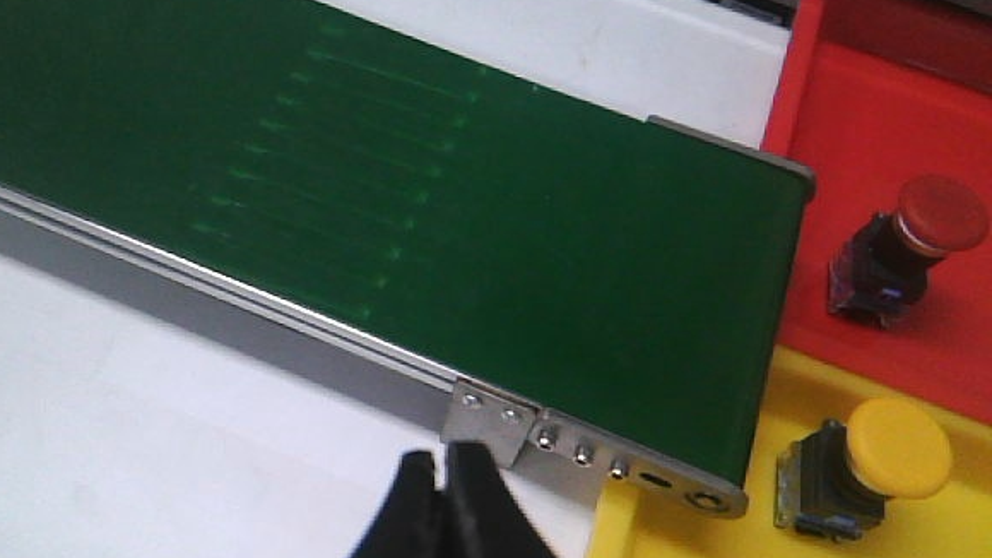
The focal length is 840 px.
To tow the red button at pixel (941,209) closer to the centre of the photo, which side of it should the rope be tied to, right or left?
A) right B) left
B) left
Does the right side of the frame lie nearer to the red button at pixel (941,209) than the left side does?
A) no B) yes
B) yes
With a dark bar growing down from the image's top, would the red button at pixel (941,209) stay uncovered longer than the yellow button at pixel (898,449)?
A) yes B) no
B) no
